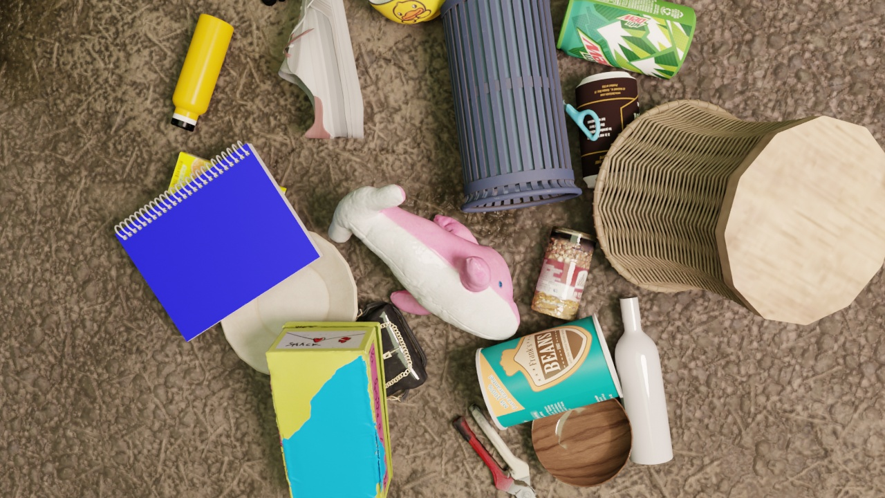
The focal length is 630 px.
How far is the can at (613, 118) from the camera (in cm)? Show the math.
Opposite edges: (580, 82), (594, 186)
Real size ≈ 12.6 cm
Apparent size = sqrt((594 - 580)^2 + (186 - 82)^2) = 105 px
Distance from the camera = focal length * real size / apparent size = 630 * 12.6 / 105 = 75.6 cm
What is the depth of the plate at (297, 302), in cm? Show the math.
Opposite edges: (346, 260), (244, 362)
Real size ≈ 18.2 cm
Apparent size = sqrt((346 - 244)^2 + (362 - 260)^2) = 144 px
Distance from the camera = focal length * real size / apparent size = 630 * 18.2 / 144 = 79.6 cm
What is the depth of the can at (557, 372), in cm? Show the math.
Opposite edges: (481, 394), (611, 356)
Real size ≈ 15.8 cm
Apparent size = sqrt((611 - 481)^2 + (394 - 356)^2) = 135 px
Distance from the camera = focal length * real size / apparent size = 630 * 15.8 / 135 = 73.7 cm
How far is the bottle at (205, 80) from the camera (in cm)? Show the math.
Opposite edges: (218, 18), (181, 127)
Real size ≈ 14.8 cm
Apparent size = sqrt((218 - 181)^2 + (127 - 18)^2) = 115 px
Distance from the camera = focal length * real size / apparent size = 630 * 14.8 / 115 = 81.1 cm
